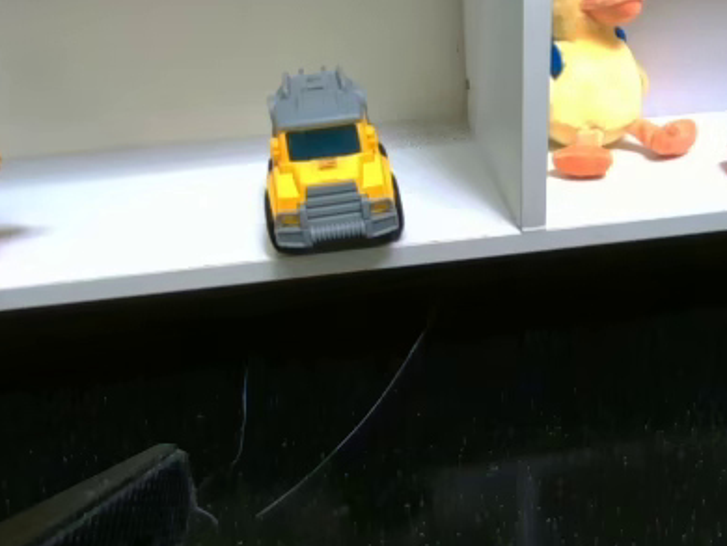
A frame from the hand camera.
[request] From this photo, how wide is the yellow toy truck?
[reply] 53 mm.
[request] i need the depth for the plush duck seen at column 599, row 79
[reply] 346 mm.
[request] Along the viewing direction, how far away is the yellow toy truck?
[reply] 268 mm.
